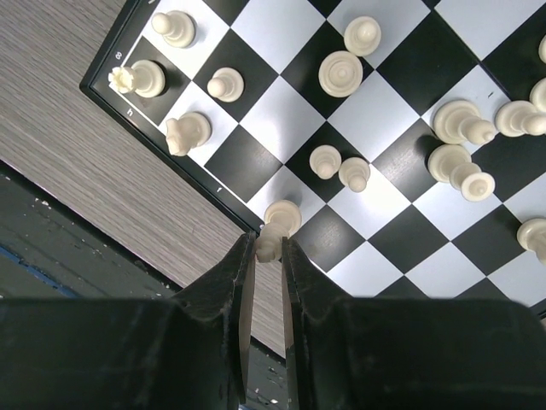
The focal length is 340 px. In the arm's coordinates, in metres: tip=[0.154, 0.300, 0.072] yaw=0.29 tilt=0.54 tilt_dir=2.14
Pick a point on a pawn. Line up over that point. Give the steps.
Pawn: at (518, 119)
Spot straight below the gripper: (268, 244)
Error right in the picture ≈ 0.104 m
Error up in the picture ≈ 0.055 m
Picture right, in the arm's axes = (cos(yaw), sin(yaw)) = (cos(0.29), sin(0.29)) = (0.958, 0.286)
Picture up, in the arm's axes = (-sin(yaw), cos(yaw)) = (-0.286, 0.958)
Move = error right · picture right + error up · picture up = 0.104 · (0.958, 0.286) + 0.055 · (-0.286, 0.958) = (0.084, 0.082) m
New position = tip + move = (0.154, 0.300) + (0.084, 0.082) = (0.238, 0.382) m
Length of the move = √(0.084² + 0.082²) = 0.117 m
Lined up before the move (within 0.02 m)? 0.117 ≥ 0.02, so no
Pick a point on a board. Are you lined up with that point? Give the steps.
Board: at (406, 238)
Spot straight below the gripper: (268, 244)
Error right in the picture ≈ 0.070 m
Error up in the picture ≈ -0.011 m
Picture right, in the arm's axes = (cos(yaw), sin(yaw)) = (cos(0.29), sin(0.29)) = (0.958, 0.286)
Picture up, in the arm's axes = (-sin(yaw), cos(yaw)) = (-0.286, 0.958)
Move = error right · picture right + error up · picture up = 0.070 · (0.958, 0.286) + (-0.011) · (-0.286, 0.958) = (0.070, 0.009) m
New position = tip + move = (0.154, 0.300) + (0.070, 0.009) = (0.224, 0.309) m
Length of the move = √(0.070² + 0.009²) = 0.071 m
Lined up (within 0.02 m)? 0.071 ≥ 0.02, so no
